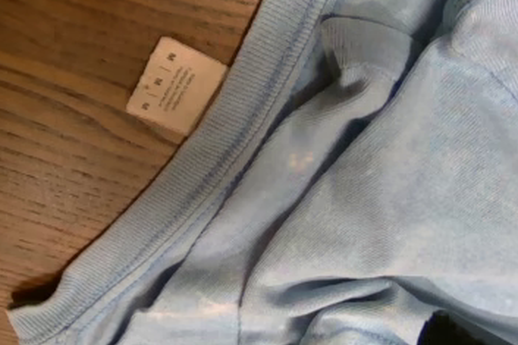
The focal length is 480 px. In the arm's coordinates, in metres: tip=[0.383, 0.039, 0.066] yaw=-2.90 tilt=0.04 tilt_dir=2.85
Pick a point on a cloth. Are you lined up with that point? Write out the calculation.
Cloth: at (416, 172)
Where the gripper would land: (186, 159)
Error right in the image ≈ 0.070 m
Error up in the image ≈ 0.003 m
Image right, in the arm's axes = (cos(yaw), sin(yaw)) = (cos(-2.90), sin(-2.90)) = (-0.971, -0.239)
Image up, in the arm's axes = (-sin(yaw), cos(yaw)) = (0.239, -0.971)
Move = error right × image right + error up × image up = 0.070 × (-0.971, -0.239) + 0.003 × (0.239, -0.971) = (-0.067, -0.020) m
New position = tip + move = (0.383, 0.039) + (-0.067, -0.020) = (0.316, 0.019) m
Length of the move = √((-0.067)² + (-0.020)²) = 0.070 m
Lined up (within 0.02 m)? 0.070 ≥ 0.02, so no
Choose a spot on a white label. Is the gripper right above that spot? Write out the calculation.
White label: at (184, 75)
Where the gripper would land: (186, 159)
Error right in the image ≈ 0.000 m
Error up in the image ≈ 0.028 m
Image right, in the arm's axes = (cos(yaw), sin(yaw)) = (cos(-2.90), sin(-2.90)) = (-0.971, -0.239)
Image up, in the arm's axes = (-sin(yaw), cos(yaw)) = (0.239, -0.971)
Move = error right × image right + error up × image up = 0.000 × (-0.971, -0.239) + 0.028 × (0.239, -0.971) = (0.007, -0.027) m
New position = tip + move = (0.383, 0.039) + (0.007, -0.027) = (0.390, 0.012) m
Length of the move = √(0.007² + (-0.027)²) = 0.028 m
Lined up (within 0.02 m)? 0.028 ≥ 0.02, so no
